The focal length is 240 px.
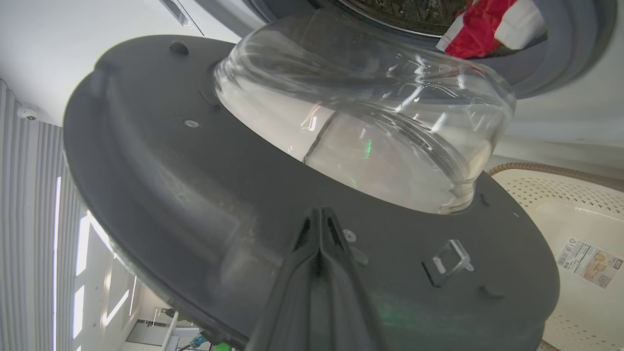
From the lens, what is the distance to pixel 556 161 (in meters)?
0.351

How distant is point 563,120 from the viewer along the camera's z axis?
0.261 meters

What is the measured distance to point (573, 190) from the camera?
38.1 centimetres

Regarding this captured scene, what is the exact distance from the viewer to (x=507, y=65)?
0.248 metres

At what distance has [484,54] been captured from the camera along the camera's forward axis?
28.2 centimetres

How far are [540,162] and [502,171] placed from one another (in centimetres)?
5.6

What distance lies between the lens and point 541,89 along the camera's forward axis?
22.9cm

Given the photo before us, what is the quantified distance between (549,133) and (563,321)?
1.020 feet

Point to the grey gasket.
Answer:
(575, 48)

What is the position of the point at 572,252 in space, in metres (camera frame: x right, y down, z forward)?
(0.463, 0.101, 0.400)

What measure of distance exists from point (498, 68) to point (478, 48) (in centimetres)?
4.8

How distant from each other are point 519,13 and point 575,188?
0.316 meters

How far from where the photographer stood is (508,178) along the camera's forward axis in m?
0.437

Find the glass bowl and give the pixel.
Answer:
(370,122)

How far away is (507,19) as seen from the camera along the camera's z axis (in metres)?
0.242

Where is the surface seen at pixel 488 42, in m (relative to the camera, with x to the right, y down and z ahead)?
(0.210, -0.181, 0.273)
